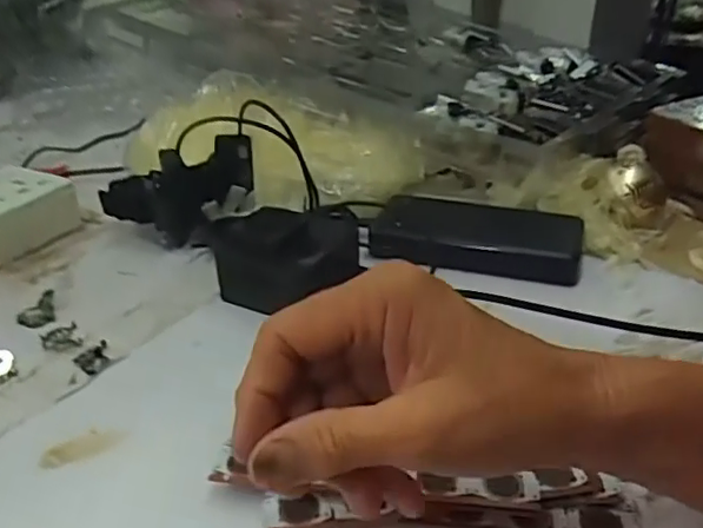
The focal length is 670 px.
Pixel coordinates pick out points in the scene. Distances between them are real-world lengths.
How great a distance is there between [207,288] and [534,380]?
298 millimetres

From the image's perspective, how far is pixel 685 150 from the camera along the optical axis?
20.83 inches

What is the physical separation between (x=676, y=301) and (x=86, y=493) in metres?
0.382

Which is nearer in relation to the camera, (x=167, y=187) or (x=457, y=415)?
(x=457, y=415)

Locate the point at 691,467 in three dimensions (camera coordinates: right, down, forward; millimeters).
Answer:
(131, 78, 257)

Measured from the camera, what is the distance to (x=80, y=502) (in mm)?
317

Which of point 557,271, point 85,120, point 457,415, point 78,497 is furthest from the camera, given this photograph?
point 85,120

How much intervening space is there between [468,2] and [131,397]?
0.669 meters

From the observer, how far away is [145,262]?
0.519 m

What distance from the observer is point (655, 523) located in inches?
11.77

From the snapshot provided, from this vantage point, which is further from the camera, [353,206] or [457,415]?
[353,206]

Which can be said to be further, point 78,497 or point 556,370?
point 78,497

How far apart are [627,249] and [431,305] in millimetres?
326

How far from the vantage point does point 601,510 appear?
30.2 centimetres

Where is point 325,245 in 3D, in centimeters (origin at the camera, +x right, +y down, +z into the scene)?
(-1.7, -1.2, 44.7)

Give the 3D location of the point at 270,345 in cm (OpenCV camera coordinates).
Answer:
(-2.9, 2.9, 24.0)

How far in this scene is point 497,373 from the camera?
0.227m

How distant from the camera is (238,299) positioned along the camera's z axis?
462 millimetres

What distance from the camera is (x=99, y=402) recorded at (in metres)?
0.377

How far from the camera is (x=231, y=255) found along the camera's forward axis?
460 millimetres

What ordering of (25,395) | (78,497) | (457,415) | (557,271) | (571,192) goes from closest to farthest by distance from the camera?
(457,415) < (78,497) < (25,395) < (557,271) < (571,192)

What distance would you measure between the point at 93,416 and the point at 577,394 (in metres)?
0.261

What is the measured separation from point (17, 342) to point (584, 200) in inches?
16.41
